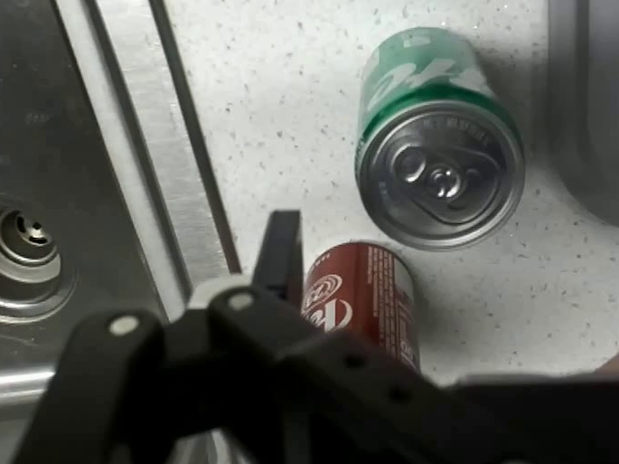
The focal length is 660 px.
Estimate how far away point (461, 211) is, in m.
0.218
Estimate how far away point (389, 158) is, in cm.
21.2
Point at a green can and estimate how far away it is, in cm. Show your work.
Location: (440, 168)
Edge pixels: (359, 138), (520, 138)
Apparent span = 520 - 359 = 161 px
Actual span ~ 5.1 cm
Distance = focal length * actual span / apparent span = 660 * 5.1 / 161 = 20.9 cm
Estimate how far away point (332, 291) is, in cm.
30.0
